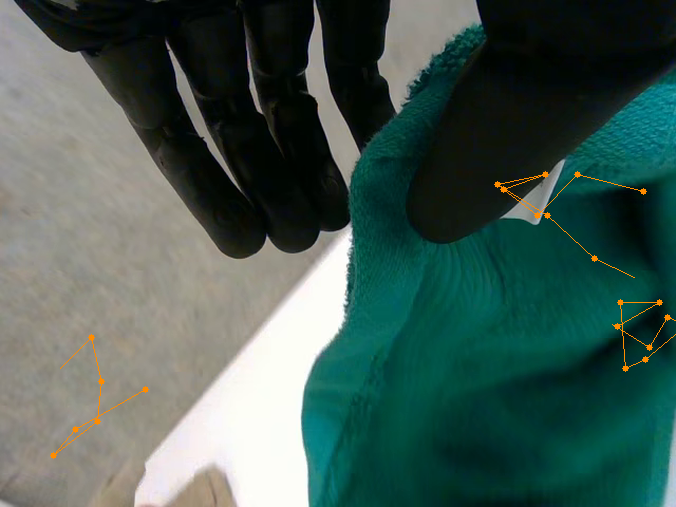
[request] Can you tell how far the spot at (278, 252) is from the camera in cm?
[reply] 73.5
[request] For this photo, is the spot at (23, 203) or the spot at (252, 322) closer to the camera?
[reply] spot at (23, 203)
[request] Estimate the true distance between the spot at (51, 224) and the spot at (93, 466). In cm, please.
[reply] 37.4
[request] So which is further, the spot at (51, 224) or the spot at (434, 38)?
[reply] spot at (434, 38)
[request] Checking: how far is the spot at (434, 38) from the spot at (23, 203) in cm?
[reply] 77.9
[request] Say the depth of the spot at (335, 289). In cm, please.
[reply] 64.5
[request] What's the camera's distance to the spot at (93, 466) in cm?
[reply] 63.4
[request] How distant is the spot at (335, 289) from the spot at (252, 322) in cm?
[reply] 17.7
